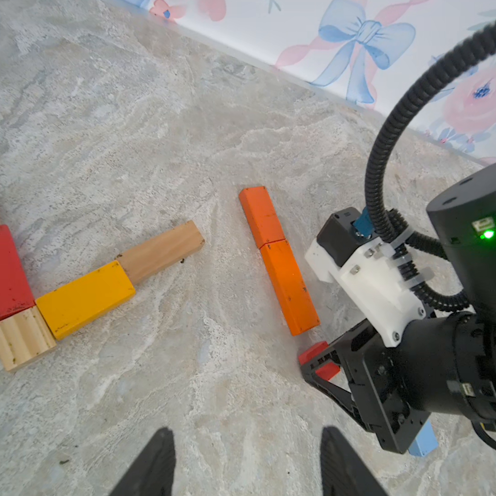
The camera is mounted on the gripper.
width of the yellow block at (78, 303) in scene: 3.1cm
